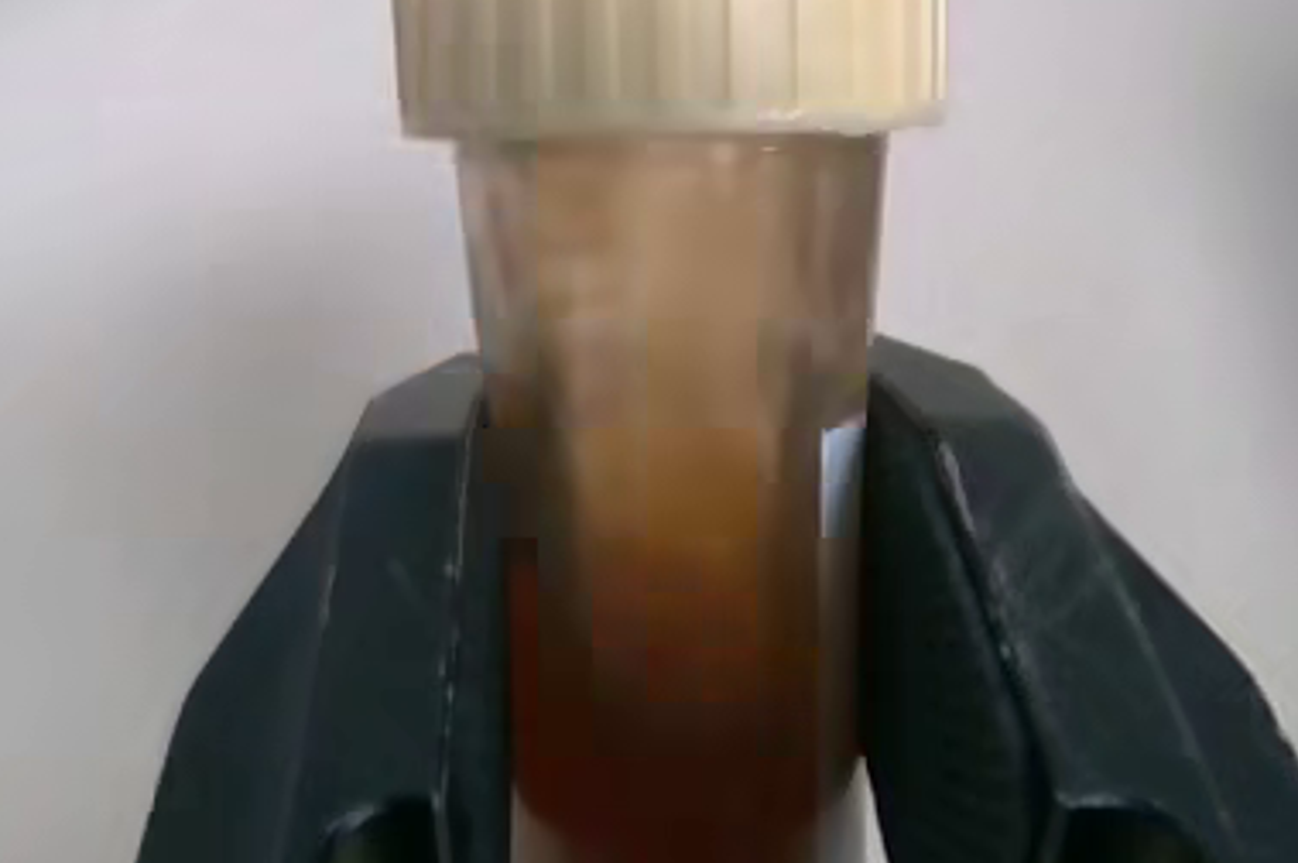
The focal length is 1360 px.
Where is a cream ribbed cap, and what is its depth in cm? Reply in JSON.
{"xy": [666, 22], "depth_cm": 7.1}
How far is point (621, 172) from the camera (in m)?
0.073
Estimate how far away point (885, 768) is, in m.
0.079
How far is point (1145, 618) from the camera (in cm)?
6.4
